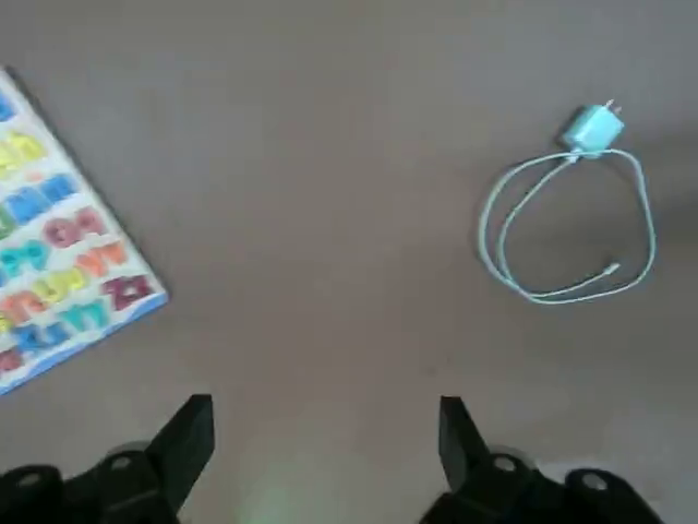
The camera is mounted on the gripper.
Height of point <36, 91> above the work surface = 0.0 cm
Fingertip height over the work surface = 35.2 cm
